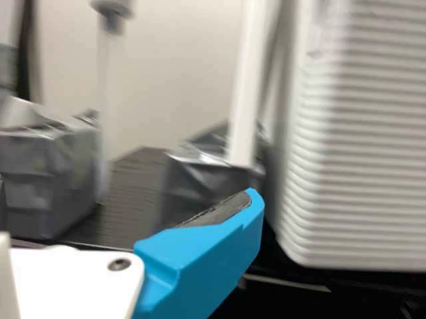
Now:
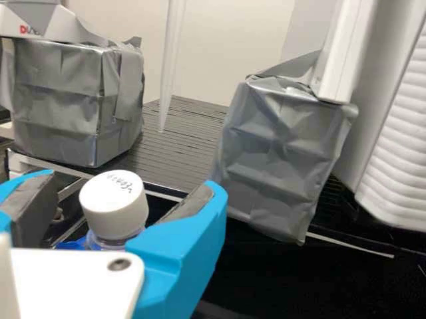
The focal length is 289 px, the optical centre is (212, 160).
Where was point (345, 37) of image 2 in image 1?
[240, 117]
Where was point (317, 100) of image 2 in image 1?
[229, 165]
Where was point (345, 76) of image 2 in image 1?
[244, 147]
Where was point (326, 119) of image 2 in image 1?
[238, 180]
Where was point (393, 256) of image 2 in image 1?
[325, 288]
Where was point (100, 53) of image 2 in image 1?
[52, 139]
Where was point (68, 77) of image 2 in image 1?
[21, 161]
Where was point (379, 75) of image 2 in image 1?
[281, 137]
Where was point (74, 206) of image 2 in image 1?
hidden
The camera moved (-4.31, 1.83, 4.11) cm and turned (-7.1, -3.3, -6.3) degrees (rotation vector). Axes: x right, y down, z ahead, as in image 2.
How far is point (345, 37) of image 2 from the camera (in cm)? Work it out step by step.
In image 1: (240, 117)
Lens distortion: small
Without the rotation = (240, 117) rotated by (7.1, 3.3, 6.3) degrees = (265, 84)
Shift in x = 265 - 345 = -80 px
Pixels from centre = 265 - 212 = 53 px
Depth = (focal length × move right - pixels from centre × move ahead) / shift = (289 × (-4.31) - 53 × 4.11) / (-80) = (-1245.59 - 217.83) / (-80) = -1463.42 / (-80) = 18.3 cm
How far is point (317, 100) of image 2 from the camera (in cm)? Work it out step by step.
In image 1: (229, 165)
Lens distortion: small
Without the rotation = (229, 165) rotated by (7.1, 3.3, 6.3) degrees = (247, 132)
Shift in x = 247 - 317 = -70 px
Pixels from centre = 247 - 212 = 35 px
Depth = (focal length × move right - pixels from centre × move ahead) / shift = (289 × (-4.31) - 35 × 4.11) / (-70) = (-1245.59 - 143.85) / (-70) = -1389.44 / (-70) = 19.8 cm
